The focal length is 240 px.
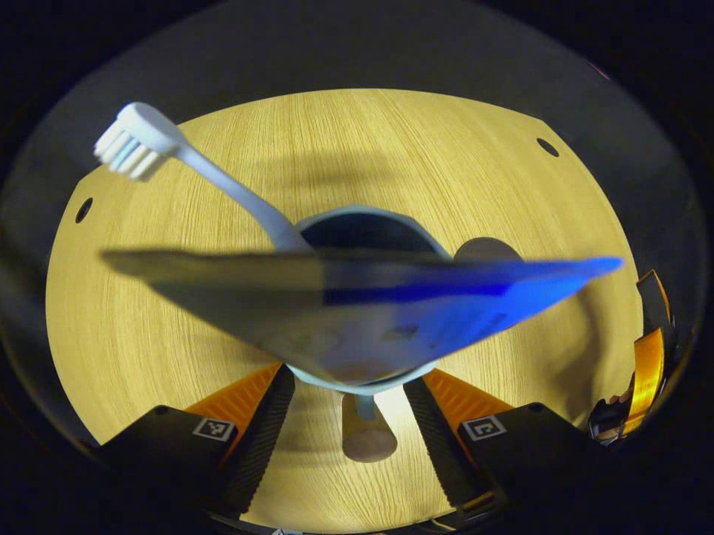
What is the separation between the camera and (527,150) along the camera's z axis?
326 mm

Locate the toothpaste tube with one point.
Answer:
(357, 313)

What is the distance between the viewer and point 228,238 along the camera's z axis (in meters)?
0.251

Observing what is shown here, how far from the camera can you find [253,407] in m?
0.085

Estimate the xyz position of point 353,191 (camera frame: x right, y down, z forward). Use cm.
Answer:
(-0.4, -10.6, 27.6)

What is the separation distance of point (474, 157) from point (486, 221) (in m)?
0.131

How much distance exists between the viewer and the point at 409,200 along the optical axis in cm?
27.2

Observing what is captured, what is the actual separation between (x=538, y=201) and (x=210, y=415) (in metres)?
0.459

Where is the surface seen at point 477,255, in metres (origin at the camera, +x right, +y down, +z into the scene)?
(0.139, -0.017, 0.249)

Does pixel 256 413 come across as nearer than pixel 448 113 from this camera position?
Yes

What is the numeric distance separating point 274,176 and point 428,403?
1.025 ft

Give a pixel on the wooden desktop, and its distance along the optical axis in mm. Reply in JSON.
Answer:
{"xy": [169, 313], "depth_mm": 222}

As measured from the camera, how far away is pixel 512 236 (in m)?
0.262

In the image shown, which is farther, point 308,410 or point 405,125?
point 405,125

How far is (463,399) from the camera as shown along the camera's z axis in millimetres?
91

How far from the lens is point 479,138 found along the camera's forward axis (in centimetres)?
31.5

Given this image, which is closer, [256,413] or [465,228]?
[256,413]

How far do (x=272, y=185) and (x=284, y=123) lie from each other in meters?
0.147

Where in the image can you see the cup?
(360, 230)

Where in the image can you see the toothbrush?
(202, 166)

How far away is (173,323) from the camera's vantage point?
21.9cm
